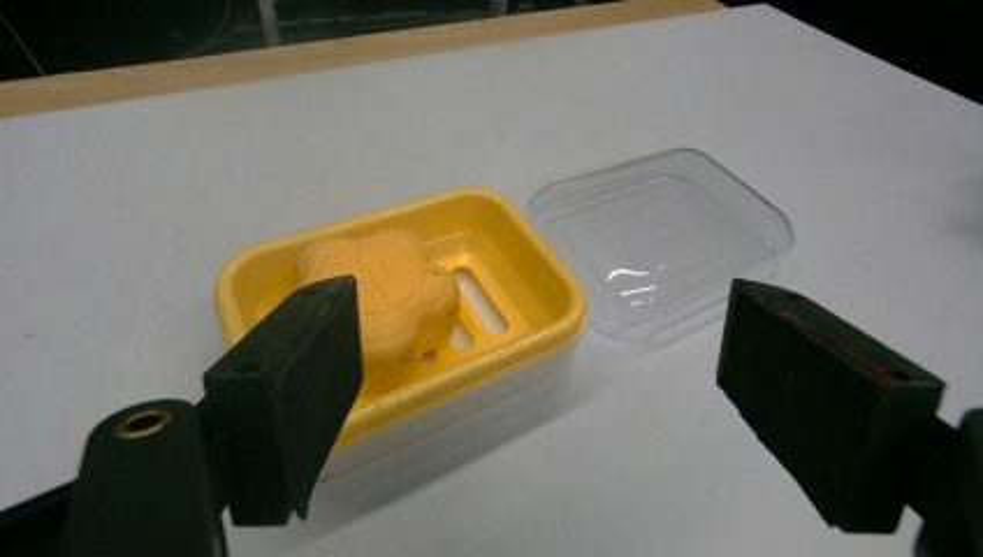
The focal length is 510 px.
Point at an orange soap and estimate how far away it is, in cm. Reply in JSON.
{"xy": [406, 286], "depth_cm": 18.1}
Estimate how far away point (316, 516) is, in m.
0.171
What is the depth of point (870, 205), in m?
0.323
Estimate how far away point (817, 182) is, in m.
0.334
